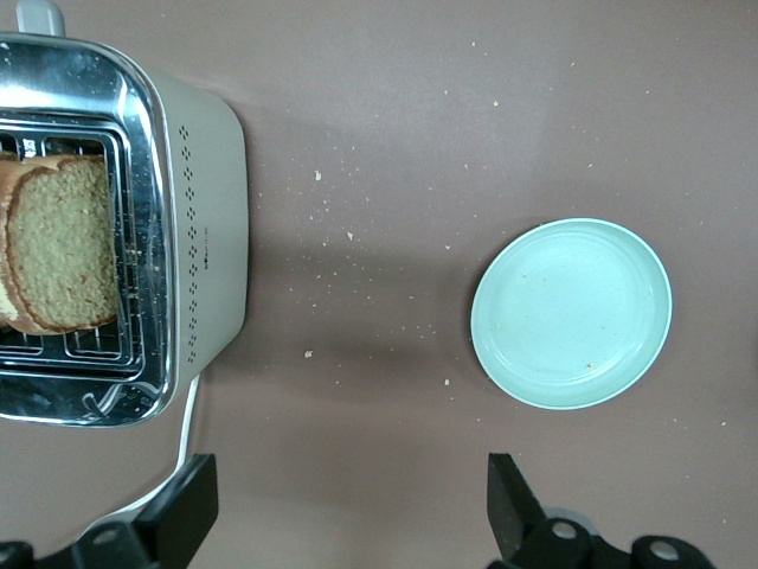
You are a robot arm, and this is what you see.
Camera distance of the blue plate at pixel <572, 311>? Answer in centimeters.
47.0
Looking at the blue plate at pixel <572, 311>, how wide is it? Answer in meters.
0.198
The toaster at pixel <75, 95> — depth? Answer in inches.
10.2
